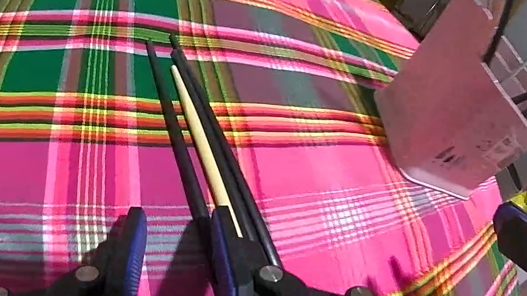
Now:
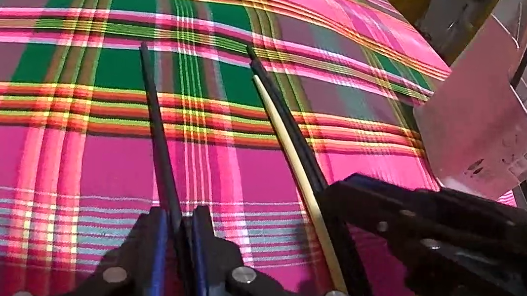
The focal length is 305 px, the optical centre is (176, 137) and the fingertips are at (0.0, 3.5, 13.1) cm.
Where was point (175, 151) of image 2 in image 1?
[70, 153]
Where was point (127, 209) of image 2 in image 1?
[18, 214]
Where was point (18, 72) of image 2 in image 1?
out of view
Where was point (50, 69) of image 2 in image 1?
out of view
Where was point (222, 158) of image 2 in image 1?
[120, 158]
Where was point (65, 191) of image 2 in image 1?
out of view
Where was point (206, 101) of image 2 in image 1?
[110, 98]
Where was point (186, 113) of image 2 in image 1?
[86, 112]
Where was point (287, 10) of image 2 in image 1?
out of view
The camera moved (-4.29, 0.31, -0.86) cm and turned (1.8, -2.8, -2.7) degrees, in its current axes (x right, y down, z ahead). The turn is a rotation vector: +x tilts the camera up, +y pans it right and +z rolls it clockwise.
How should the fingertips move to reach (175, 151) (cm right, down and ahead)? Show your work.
Match in image 1: (70, 153)
Lens distortion: small
With the camera's turn undone = (70, 153) rotated by (-1.8, 2.8, 2.7) degrees = (85, 158)
Disparity in x = 85 - 175 = -90 px
Pixels from centre = 85 - 176 = -91 px
Depth = (focal length * move right - pixels from centre * move ahead) / disparity = (305 * (-4.29) - (-91) * (-0.86)) / (-90) = (-1308.45 - 78.26) / (-90) = -1386.71 / (-90) = 15.4 cm
Right of the camera = (x - centre x) * depth / focal length = (175 - 176) * 15.4 / 305 = -0.1 cm
Down from the camera = (y - centre y) * depth / focal length = (151 - 137) * 15.4 / 305 = 0.7 cm
Offset = (right, down, depth) - fingertips = (-0.1, 0.7, 15.4) - (0.0, 3.5, 13.1) = (-0.1, -2.8, 2.3) cm
Between the fingers? no
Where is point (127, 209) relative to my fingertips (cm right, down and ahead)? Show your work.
Match in image 1: (18, 214)
Lens distortion: too large to triangulate
Depth: about 12.5 cm
Right of the camera = (x - centre x) * depth / focal length = (127 - 176) * 12.5 / 305 = -2.0 cm
Down from the camera = (y - centre y) * depth / focal length = (209 - 137) * 12.5 / 305 = 3.0 cm
Offset = (right, down, depth) - fingertips = (-2.0, 3.0, 12.5) - (0.0, 3.5, 13.1) = (-2.0, -0.5, -0.6) cm
Between the fingers? maybe
